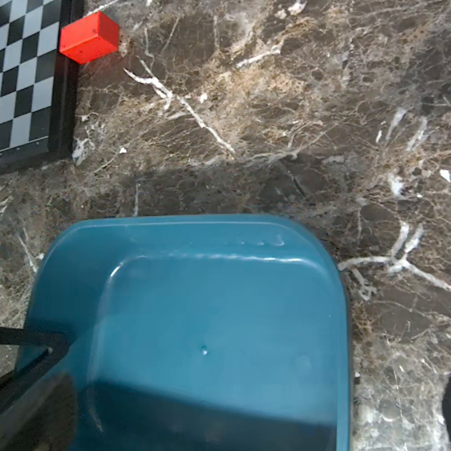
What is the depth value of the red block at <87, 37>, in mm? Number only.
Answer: 389
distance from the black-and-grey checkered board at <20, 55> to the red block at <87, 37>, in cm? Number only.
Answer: 11.2
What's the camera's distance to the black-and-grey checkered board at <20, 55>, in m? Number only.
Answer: 0.437
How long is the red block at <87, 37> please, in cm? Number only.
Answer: 6.8
